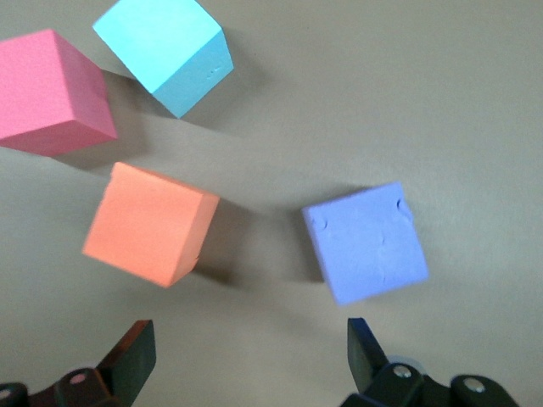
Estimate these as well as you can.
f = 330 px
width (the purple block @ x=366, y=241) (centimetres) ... 6.3
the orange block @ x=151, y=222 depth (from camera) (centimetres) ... 20.1
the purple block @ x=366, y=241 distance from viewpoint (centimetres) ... 20.5
